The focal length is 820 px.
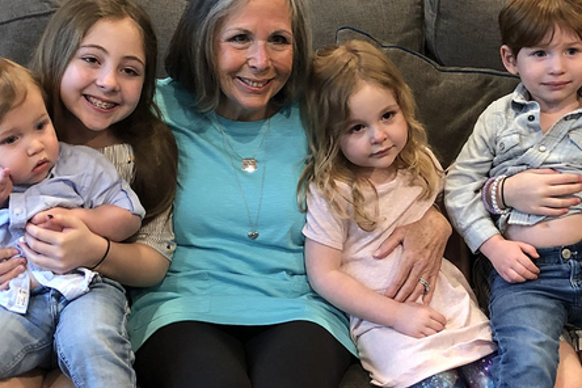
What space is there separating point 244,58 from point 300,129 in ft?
0.69

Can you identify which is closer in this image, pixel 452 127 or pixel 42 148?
pixel 42 148

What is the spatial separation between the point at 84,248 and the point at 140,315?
0.20 meters

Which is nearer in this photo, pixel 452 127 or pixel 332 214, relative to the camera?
pixel 332 214

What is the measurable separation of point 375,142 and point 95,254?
58 centimetres

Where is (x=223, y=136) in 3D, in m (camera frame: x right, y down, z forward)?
(-0.14, -0.12, 1.72)

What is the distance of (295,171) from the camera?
5.55 ft

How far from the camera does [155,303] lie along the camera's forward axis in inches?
62.7

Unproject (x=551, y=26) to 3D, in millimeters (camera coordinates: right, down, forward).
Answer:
(527, -338, 1667)

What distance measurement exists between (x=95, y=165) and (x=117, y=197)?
73mm

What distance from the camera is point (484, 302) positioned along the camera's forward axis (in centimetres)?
175

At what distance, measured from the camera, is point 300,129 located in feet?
5.70

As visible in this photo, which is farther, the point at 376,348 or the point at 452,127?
the point at 452,127

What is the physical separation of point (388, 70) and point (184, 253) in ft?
1.83

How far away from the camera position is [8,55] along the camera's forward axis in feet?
5.94

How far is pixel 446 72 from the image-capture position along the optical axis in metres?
1.98

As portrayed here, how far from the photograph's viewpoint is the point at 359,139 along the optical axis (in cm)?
162

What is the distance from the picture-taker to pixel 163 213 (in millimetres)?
1633

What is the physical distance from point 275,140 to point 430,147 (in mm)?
393

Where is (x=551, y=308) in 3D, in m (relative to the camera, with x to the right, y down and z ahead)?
(0.51, 0.22, 1.58)

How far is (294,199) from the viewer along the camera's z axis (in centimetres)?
167
